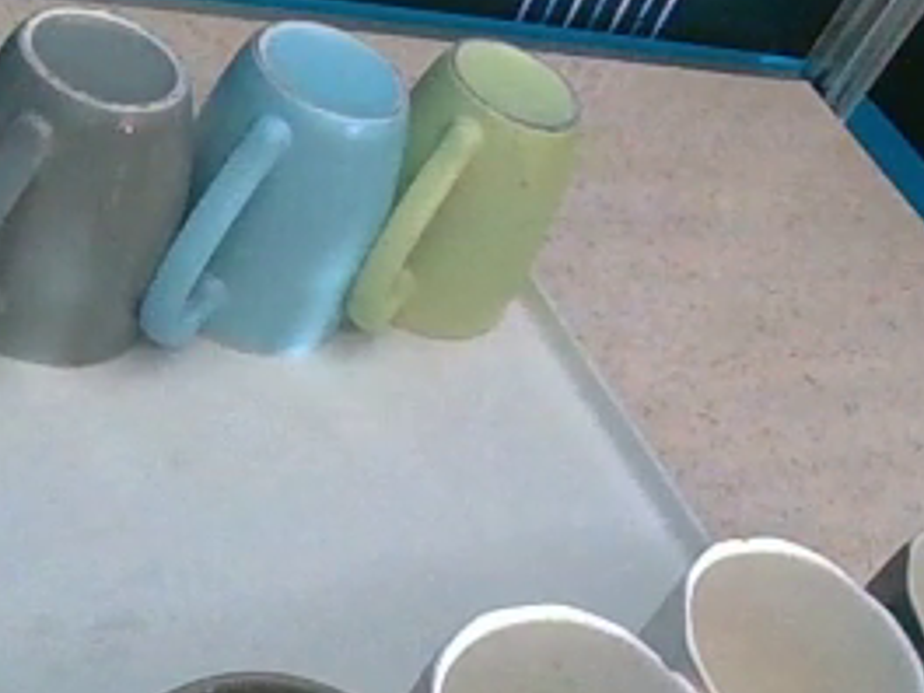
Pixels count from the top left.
### The arm nudges the light-blue mug located at [302, 124] directly toward the green mug located at [491, 159]. In which image direction does the light-blue mug located at [302, 124] move, left or right?
right

### Seen by the camera, which item is not farther right, the green mug located at [491, 159] or the light-blue mug located at [302, 124]?
the light-blue mug

